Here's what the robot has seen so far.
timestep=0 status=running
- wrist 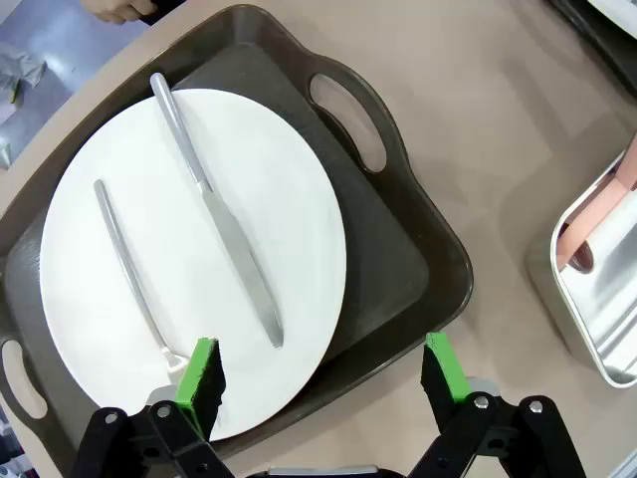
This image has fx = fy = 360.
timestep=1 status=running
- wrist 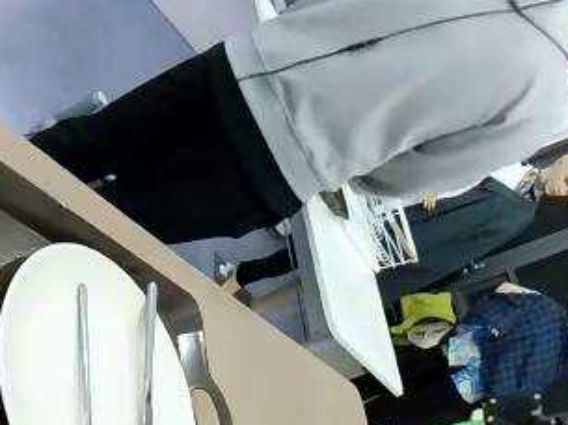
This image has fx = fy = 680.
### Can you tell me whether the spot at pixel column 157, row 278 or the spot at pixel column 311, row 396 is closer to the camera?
spot at pixel column 157, row 278

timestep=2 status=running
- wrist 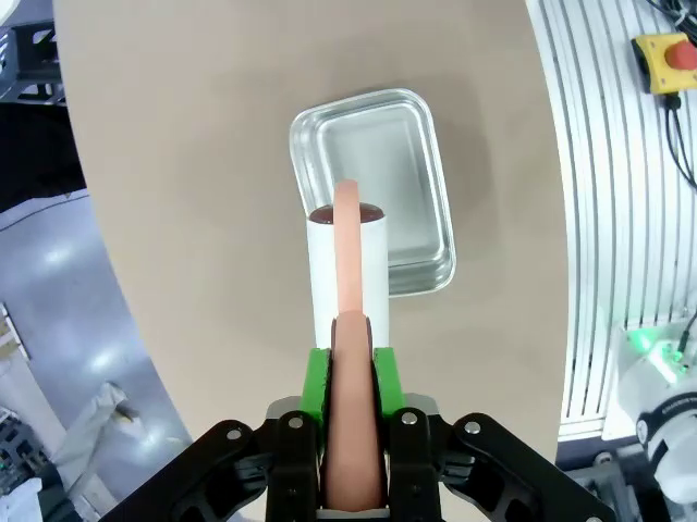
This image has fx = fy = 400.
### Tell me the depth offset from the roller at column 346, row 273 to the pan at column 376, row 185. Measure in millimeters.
229

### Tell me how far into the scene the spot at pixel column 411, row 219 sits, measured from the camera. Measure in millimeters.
395

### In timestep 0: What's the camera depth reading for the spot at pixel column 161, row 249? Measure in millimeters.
242

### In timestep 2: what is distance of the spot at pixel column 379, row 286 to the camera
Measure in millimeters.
193

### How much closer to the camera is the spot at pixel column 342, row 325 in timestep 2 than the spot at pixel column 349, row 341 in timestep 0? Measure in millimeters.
80

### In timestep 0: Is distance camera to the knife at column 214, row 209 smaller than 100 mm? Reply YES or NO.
NO

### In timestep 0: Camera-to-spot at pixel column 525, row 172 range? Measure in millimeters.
231

